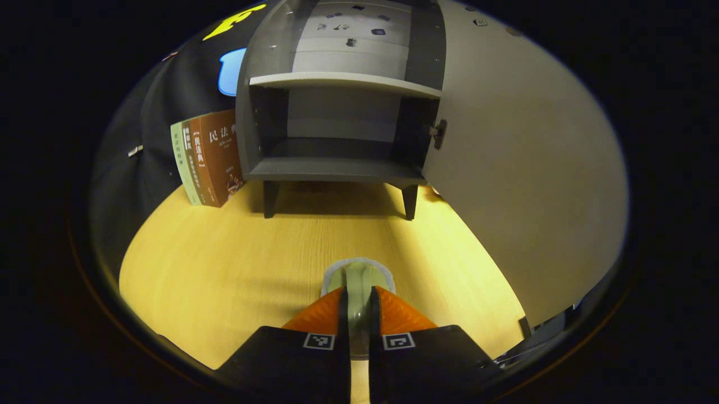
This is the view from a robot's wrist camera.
In terms of distance to the camera, which is greater: point (347, 306) or the bare counter at pixel (224, 264)? Answer in a sentence.

The bare counter at pixel (224, 264) is the farther one.

In terms of distance to the camera, which is greater: point (452, 267) or the cabinet at pixel (337, 112)? Answer in a sentence.

The cabinet at pixel (337, 112) is the farther one.

In terms of distance to the camera, which is greater: point (390, 110) or point (473, 206)? Answer in a sentence.

Point (390, 110) is the farther one.

In terms of distance to the camera, which is greater: point (405, 255) or point (477, 158)? Answer in a sentence.

Point (405, 255) is the farther one.

